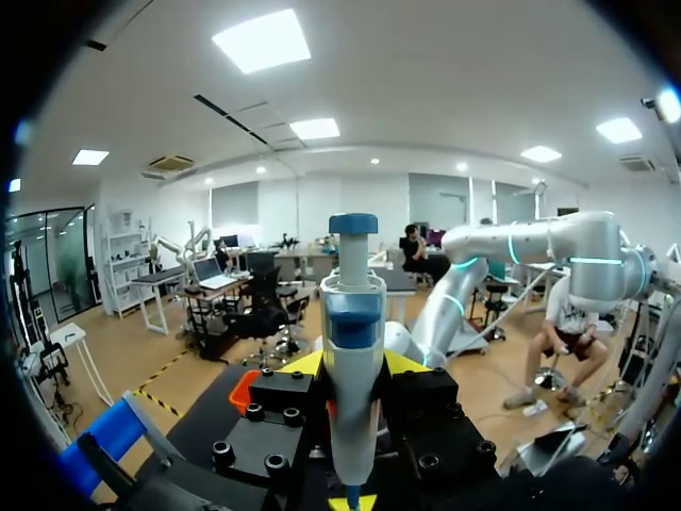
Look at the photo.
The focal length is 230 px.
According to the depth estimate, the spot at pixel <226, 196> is 5.29 meters from the camera.
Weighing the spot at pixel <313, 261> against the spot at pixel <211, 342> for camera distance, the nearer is the spot at pixel <211, 342>.
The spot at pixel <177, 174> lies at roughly 3.42 meters from the camera.
